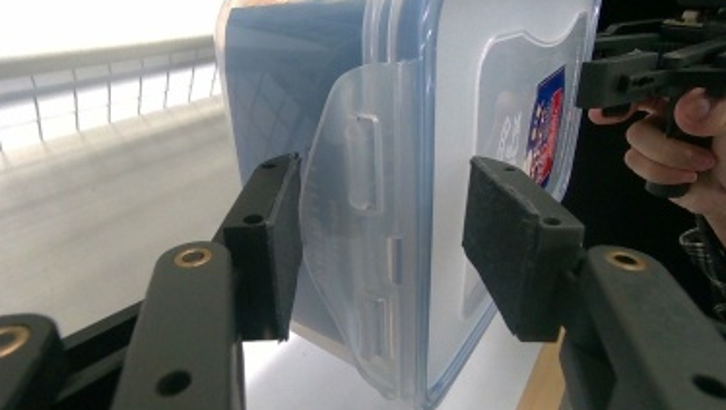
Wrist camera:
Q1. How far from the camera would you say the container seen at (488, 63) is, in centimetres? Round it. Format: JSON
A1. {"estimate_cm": 14}

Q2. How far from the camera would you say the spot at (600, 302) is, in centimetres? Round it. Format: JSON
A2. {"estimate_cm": 7}

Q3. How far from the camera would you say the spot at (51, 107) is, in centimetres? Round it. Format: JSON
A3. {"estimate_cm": 34}

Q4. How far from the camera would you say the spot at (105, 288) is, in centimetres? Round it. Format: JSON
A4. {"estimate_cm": 26}

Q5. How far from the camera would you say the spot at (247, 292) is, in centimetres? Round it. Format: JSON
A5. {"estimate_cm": 8}

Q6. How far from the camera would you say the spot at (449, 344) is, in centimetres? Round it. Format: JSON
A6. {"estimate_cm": 17}

